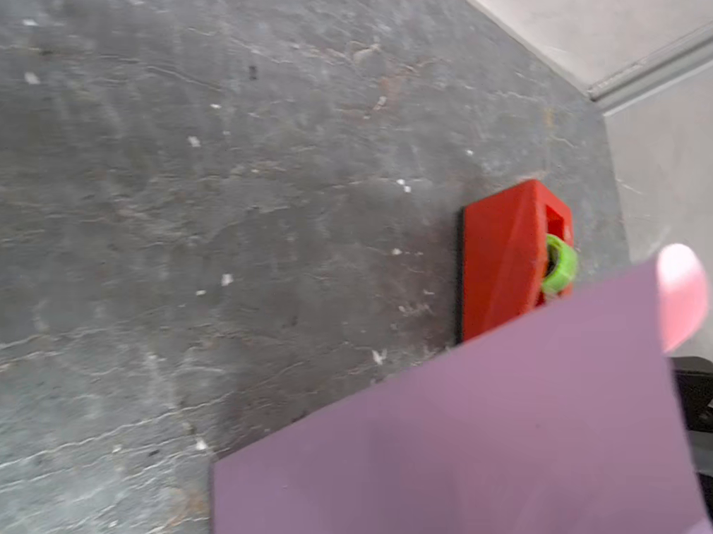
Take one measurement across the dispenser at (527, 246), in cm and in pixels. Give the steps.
Actual size ≈ 9.1 cm
Endpoints: (461, 276), (572, 227)
Apparent size = √((572 − 461)² + (276 − 227)²) = 121 px
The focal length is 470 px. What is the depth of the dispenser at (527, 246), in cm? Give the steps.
Depth = focal length × actual size ÷ apparent size = 470 × 9.1 ÷ 121 = 35.3 cm
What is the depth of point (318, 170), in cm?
30.0
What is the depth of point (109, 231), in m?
0.211
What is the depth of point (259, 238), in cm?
26.2
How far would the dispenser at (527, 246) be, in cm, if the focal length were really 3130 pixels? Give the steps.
Depth = focal length × actual size ÷ apparent size = 3130 × 9.1 ÷ 121 = 235.4 cm
